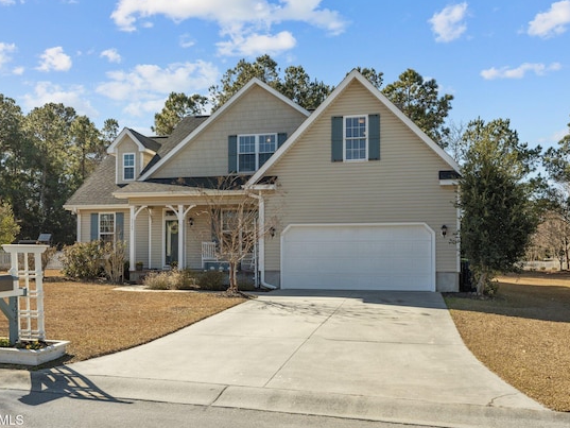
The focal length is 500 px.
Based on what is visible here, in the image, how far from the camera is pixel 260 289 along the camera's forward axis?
17.0 metres

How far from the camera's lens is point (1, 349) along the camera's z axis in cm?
706

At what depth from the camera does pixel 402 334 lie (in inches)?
376

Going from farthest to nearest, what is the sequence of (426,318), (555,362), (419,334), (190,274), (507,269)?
(190,274)
(507,269)
(426,318)
(419,334)
(555,362)

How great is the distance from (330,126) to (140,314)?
29.8ft

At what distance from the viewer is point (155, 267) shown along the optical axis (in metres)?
21.2

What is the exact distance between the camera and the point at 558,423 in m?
5.16

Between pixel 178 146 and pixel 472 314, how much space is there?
13372 millimetres

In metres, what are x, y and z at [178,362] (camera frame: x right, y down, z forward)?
(-1.57, 2.20, 7.37)

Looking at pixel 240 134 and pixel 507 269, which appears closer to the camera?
pixel 507 269

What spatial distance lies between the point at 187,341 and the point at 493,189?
33.3ft

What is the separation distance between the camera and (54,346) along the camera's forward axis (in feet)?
24.1

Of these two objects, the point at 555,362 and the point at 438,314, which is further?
the point at 438,314

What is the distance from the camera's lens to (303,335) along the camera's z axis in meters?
9.40

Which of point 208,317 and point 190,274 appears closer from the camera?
point 208,317

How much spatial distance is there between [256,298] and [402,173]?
6.30 m

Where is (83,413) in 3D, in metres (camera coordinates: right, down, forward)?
(-2.18, 2.16, 5.34)

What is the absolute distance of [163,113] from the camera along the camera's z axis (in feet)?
133

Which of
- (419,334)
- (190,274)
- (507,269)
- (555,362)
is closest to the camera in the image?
(555,362)

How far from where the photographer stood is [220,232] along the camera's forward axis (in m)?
15.8

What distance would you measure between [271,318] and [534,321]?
592 centimetres

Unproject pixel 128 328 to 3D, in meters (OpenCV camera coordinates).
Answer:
(-3.10, 2.27, 9.83)

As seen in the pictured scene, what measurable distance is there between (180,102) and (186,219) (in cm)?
2247
